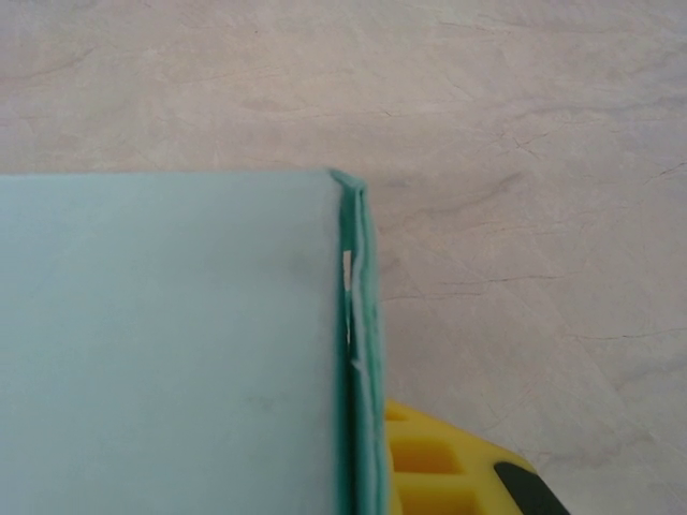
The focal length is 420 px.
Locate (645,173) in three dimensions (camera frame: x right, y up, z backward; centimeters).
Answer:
(18.4, 5.1, -25.0)

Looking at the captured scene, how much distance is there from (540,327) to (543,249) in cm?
4.6

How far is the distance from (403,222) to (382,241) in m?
0.018

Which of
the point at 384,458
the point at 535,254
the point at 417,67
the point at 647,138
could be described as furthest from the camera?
the point at 417,67

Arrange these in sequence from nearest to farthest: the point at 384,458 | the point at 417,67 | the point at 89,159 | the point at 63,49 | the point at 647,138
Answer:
the point at 384,458
the point at 647,138
the point at 89,159
the point at 417,67
the point at 63,49

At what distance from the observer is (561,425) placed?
0.615 ft

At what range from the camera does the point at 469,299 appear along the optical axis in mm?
219

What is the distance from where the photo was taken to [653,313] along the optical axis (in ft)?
0.684

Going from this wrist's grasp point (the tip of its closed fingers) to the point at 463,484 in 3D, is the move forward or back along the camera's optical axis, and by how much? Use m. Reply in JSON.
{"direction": "back", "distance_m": 0.035}

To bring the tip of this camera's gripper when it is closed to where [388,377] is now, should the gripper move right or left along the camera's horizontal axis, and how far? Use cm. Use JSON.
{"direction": "right", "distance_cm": 2.2}

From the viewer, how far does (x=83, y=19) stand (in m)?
0.370

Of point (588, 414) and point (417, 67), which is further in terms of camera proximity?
point (417, 67)

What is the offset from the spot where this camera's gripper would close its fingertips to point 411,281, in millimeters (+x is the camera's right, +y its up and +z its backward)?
(38, 23, -134)

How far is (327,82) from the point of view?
308 millimetres

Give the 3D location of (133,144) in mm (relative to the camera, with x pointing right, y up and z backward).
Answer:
(-143, 80, -292)

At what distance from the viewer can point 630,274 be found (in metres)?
0.220

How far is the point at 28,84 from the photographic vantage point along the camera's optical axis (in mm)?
332

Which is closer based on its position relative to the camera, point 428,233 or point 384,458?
point 384,458

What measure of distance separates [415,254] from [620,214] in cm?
12.0

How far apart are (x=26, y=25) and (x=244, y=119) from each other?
0.250 meters

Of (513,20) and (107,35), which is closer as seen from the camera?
(513,20)

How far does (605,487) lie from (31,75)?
1.521ft

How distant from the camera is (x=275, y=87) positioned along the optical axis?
309mm

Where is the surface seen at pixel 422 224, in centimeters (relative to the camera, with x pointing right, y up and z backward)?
(4.8, 2.0, -24.3)

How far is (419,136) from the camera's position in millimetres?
276

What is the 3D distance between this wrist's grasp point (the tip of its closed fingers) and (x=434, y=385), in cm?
11.8

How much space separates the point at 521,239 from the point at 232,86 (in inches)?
9.06
